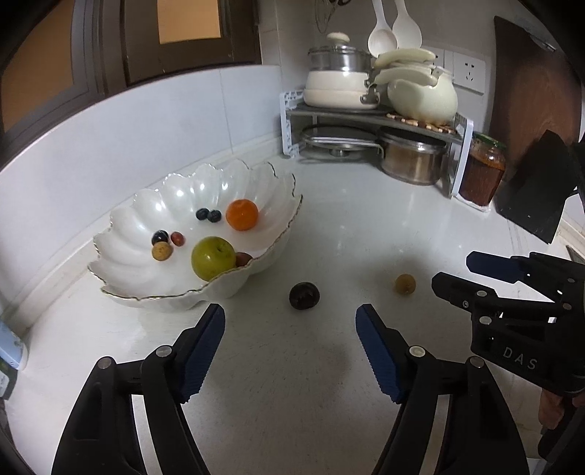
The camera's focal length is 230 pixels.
Q: Measure the straight-line distance from the dark round fruit seen at (305, 296) to the surface at (303, 133). No need to be exact.
A: roughly 452 mm
Q: Which is further into the scene, the white scalloped bowl seen at (153, 197) or the green apple seen at (213, 257)?
A: the white scalloped bowl
Q: The surface at (387, 232) or the small yellow-brown fruit seen at (404, 285): which one is nearer the camera?
A: the small yellow-brown fruit seen at (404, 285)
Q: depth of the dark round fruit seen at (305, 296)
No need to be exact.
A: roughly 206 mm
Q: how far away is the green apple seen at (213, 257) from the small yellow-brown fruit seen at (404, 285)
No need to be exact.
A: roughly 196 mm
Q: what is distance of the surface at (171, 253) to the camera
No need to be exact.
A: roughly 275 mm
Q: Which one is closer up, the surface at (389, 292) or the surface at (427, 118)?
A: the surface at (389, 292)
